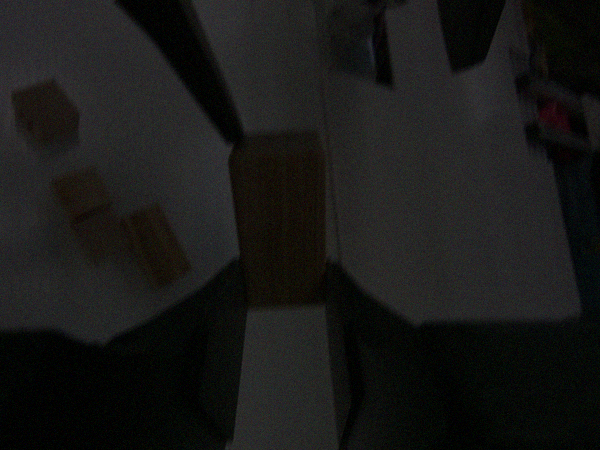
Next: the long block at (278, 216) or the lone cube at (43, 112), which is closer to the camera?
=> Going with the long block.
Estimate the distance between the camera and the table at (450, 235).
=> About 526 millimeters.
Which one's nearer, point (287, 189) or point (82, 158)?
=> The closer one is point (287, 189).
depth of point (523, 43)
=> I'd say 820 millimeters.
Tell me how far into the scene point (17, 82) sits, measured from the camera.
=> That's 274 millimeters.
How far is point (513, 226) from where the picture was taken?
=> Roughly 638 millimeters.
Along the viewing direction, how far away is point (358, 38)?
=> Estimated at 489 millimeters.
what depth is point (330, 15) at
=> It's about 463 millimeters away.
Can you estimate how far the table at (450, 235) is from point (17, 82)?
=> That's roughly 510 millimeters.
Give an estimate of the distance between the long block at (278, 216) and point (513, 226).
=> Roughly 639 millimeters.
